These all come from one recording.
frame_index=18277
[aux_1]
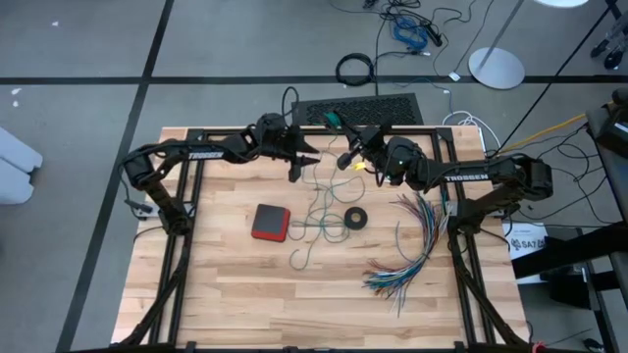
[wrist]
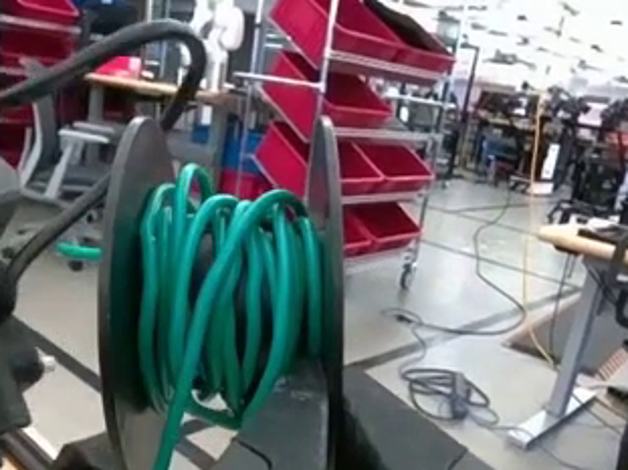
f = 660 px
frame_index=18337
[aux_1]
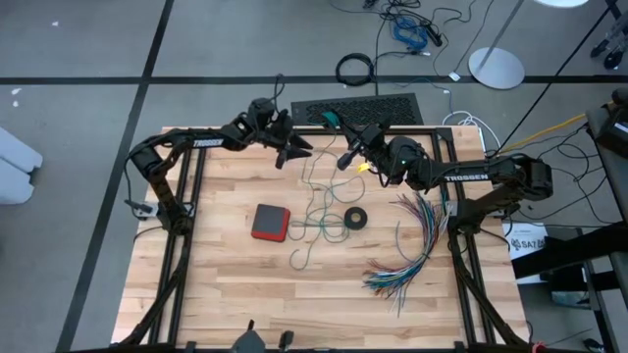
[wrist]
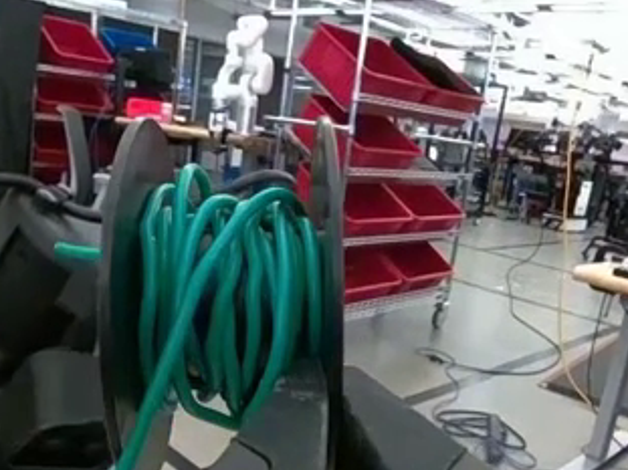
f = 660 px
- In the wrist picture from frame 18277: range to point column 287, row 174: 3.04 m.
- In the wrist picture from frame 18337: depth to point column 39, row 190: 0.31 m.
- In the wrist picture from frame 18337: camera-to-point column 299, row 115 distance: 3.15 m.
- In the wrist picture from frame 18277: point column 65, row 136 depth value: 3.33 m.
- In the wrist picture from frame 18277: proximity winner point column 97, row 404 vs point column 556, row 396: Point column 97, row 404.
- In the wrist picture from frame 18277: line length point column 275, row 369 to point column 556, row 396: 2.67 m.
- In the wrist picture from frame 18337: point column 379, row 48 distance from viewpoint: 3.10 m.
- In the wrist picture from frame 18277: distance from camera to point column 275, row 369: 0.11 m.
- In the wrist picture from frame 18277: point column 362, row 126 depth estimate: 3.19 m.
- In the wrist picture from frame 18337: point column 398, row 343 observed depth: 3.46 m.
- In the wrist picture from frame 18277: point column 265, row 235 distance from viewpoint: 0.12 m.
